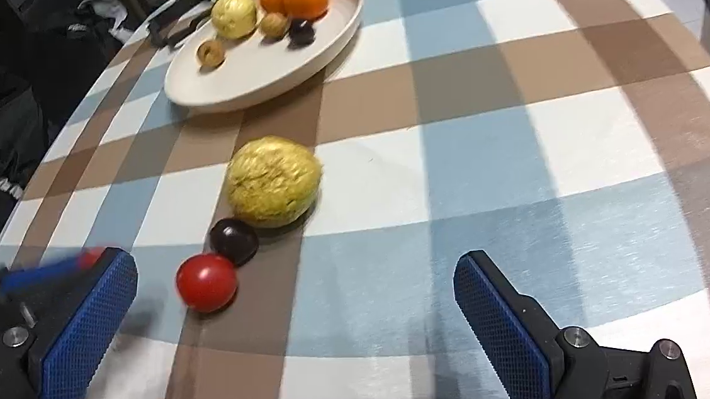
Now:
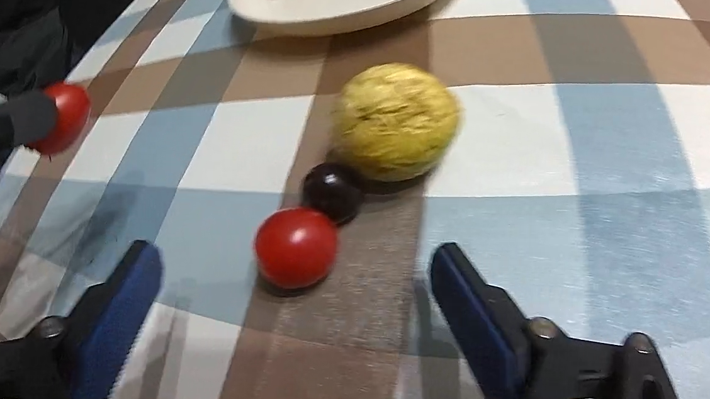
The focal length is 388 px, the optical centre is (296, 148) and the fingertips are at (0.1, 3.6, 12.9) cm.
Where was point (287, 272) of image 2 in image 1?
[199, 301]
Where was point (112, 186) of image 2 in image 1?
[86, 249]
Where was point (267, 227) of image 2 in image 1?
[182, 269]
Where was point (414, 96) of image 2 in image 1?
[274, 163]
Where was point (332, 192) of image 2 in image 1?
[229, 240]
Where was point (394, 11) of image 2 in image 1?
[293, 80]
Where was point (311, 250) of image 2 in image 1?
[214, 284]
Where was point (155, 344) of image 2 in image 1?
[116, 362]
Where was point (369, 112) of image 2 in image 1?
[241, 180]
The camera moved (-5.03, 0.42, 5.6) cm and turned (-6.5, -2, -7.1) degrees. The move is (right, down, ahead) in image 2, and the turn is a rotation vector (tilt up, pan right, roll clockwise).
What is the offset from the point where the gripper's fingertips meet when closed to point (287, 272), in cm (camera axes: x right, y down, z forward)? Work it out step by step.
In image 1: (199, 301)
Lens distortion: too large to triangulate
Estimated depth ≈ 14.3 cm
Right of the camera = (x - centre x) · depth / focal length = (287 - 296) · 14.3 / 388 = -0.3 cm
Down from the camera = (y - centre y) · depth / focal length = (272 - 148) · 14.3 / 388 = 4.6 cm
From the fingertips = (right, down, depth) - fingertips = (-0.3, 4.6, 14.3) - (0.1, 3.6, 12.9) = (-0.4, 1.0, 1.4) cm
Is that point where the fingertips would close? maybe
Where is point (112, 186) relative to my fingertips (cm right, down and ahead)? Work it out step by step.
In image 1: (86, 249)
Lens distortion: too large to triangulate
Estimated depth ≈ 24.9 cm
Right of the camera ≈ -12.8 cm
Down from the camera ≈ 2.6 cm
From the fingertips = (right, down, depth) - fingertips = (-12.8, 2.6, 24.9) - (0.1, 3.6, 12.9) = (-12.9, -1.0, 12.0) cm
Is that point where the fingertips would close? no
